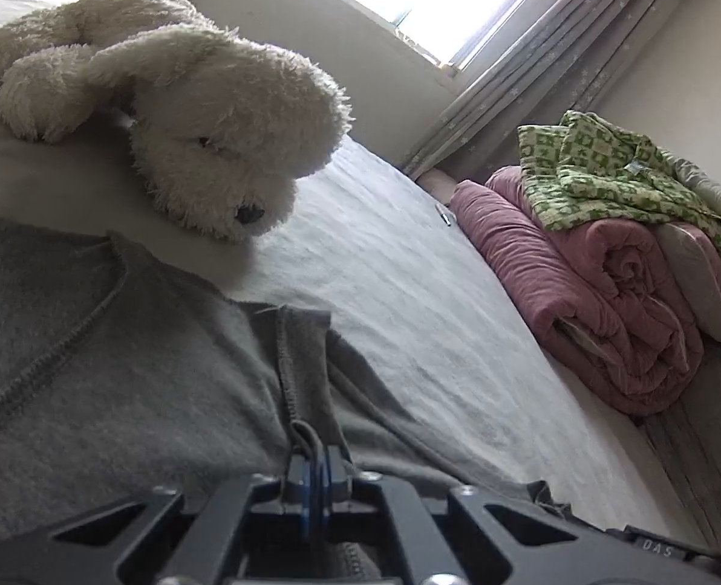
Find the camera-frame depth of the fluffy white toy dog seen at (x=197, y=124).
22 cm
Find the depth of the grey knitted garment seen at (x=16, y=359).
10 cm
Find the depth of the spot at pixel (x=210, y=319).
18 cm
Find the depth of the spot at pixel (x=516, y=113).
201 cm
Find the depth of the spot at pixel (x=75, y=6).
25 cm
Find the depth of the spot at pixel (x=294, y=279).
28 cm
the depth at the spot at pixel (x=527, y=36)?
181 cm
